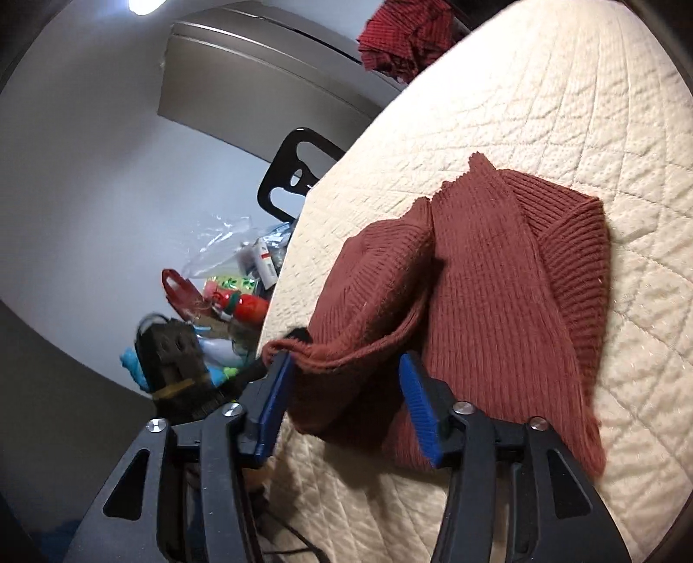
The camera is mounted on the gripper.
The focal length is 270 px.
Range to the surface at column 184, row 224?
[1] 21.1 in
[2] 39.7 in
[2] 39.7 in

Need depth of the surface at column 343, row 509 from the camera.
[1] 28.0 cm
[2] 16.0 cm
[2] 16.0 cm

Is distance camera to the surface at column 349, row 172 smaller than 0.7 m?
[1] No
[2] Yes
[2] Yes

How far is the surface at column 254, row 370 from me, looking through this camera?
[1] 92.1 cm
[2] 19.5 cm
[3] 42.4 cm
[2] 19.5 cm

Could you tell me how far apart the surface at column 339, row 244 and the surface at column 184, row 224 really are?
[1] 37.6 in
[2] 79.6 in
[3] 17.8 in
[1] 37.6 in

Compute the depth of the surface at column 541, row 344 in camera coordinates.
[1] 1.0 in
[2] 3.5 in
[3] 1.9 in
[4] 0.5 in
[2] 3.5 in

